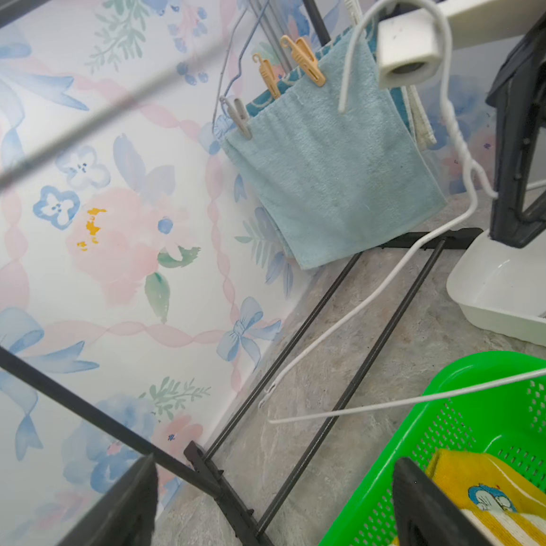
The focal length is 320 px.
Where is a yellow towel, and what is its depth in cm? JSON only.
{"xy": [529, 527], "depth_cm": 23.4}
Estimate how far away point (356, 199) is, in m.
0.55
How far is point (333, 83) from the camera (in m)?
0.44
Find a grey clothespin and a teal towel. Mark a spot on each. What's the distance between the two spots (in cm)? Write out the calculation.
Grey clothespin: at (235, 109), depth: about 53.2 cm
Teal towel: at (336, 172), depth: about 52.6 cm
Gap across the image: about 19.5 cm
Depth gap = 53.2 - 52.6 = 0.6 cm
Total distance = sqrt(gap across the image^2 + depth gap^2) = sqrt(19.5^2 + 0.6^2) = 19.5 cm
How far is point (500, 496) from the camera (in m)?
0.29
